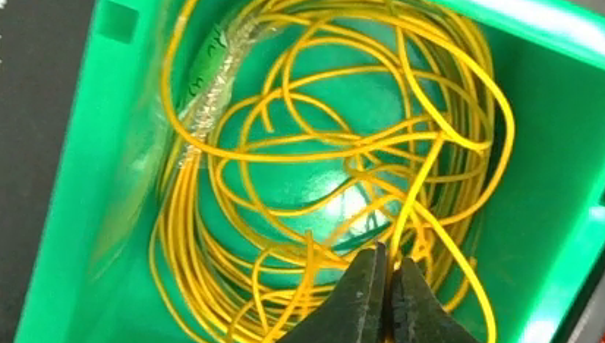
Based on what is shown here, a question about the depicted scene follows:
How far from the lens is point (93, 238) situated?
142 millimetres

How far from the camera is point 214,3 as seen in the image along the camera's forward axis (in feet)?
0.595

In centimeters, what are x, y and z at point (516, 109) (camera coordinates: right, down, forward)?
(6.5, -1.9, 18.5)

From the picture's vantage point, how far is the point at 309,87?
205mm

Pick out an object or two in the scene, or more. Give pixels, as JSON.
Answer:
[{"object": "yellow cable", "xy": [315, 122]}]

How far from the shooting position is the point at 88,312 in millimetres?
168

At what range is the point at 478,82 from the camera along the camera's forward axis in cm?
18.5

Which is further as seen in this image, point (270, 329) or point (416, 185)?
point (270, 329)

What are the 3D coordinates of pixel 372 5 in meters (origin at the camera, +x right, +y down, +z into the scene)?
(0.021, -0.048, 0.182)

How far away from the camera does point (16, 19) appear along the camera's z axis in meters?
0.205

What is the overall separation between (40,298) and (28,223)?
3.39 inches

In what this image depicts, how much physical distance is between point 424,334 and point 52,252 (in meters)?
0.089

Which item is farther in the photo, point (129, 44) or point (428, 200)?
point (428, 200)

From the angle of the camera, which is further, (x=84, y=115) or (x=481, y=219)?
(x=481, y=219)

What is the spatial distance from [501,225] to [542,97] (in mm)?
38

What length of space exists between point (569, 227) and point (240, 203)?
10.8 centimetres

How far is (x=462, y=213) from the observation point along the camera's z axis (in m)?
0.189

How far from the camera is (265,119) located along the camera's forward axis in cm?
20.3
